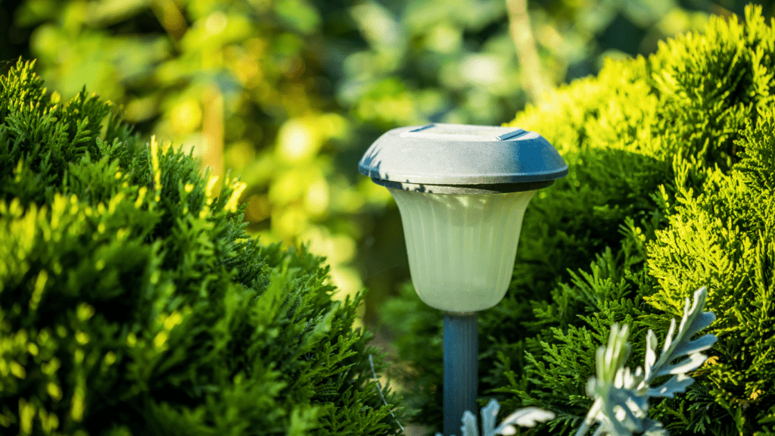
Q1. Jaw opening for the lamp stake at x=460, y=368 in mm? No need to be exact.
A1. 22 mm

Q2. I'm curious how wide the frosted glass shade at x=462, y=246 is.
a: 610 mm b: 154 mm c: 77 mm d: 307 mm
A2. c: 77 mm

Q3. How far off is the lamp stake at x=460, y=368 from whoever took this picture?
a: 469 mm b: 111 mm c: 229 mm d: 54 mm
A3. a: 469 mm

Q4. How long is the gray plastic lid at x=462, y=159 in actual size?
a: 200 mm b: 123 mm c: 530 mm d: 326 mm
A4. b: 123 mm

